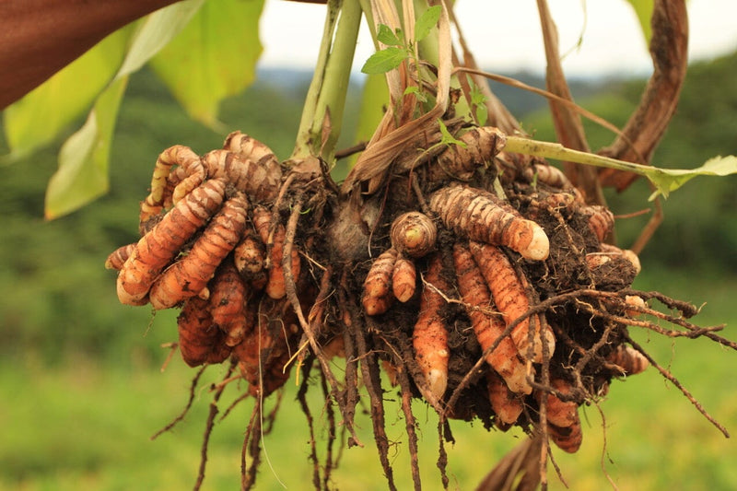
Input: Estimate the turmeric root knob @ (167,241)'s real width, not how big it looks in the image.
A. 1.7 centimetres
B. 3.2 centimetres
Output: A
Input: Next: overall length of the turmeric root knob @ (167,241).
A. 13.5 centimetres
B. 7.2 centimetres
C. 3.9 centimetres
D. 2.1 centimetres
Output: B
Input: The orange turmeric finger @ (488,321) — real length?
A. 4.8 centimetres
B. 2.1 centimetres
C. 3.2 centimetres
D. 7.2 centimetres
Output: D
Input: Along the viewing direction, how far away is the turmeric root knob @ (167,241)?
A. 32.3 centimetres
B. 48.5 centimetres
C. 21.5 centimetres
Output: B
